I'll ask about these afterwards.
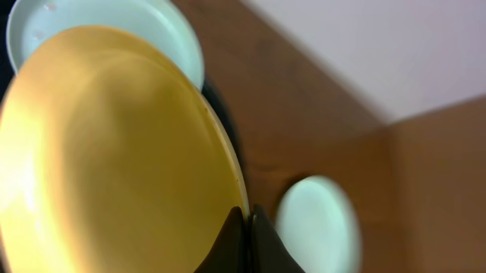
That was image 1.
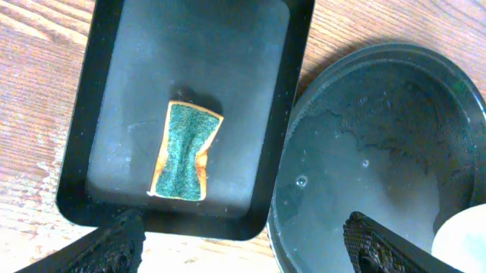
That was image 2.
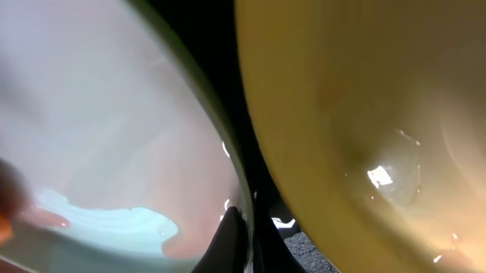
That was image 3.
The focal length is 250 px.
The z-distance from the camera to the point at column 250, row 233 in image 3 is 3.1 inches.
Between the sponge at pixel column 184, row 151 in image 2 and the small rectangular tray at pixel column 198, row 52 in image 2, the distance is 4.2 inches.
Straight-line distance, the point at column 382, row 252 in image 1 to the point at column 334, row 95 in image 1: 15.2 inches.
